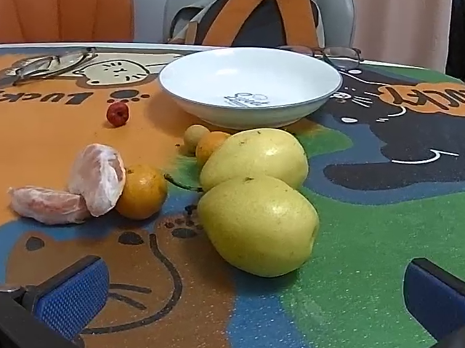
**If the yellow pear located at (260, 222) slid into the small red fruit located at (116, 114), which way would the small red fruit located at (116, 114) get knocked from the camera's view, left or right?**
left

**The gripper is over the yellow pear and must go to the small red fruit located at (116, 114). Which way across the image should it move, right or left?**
left

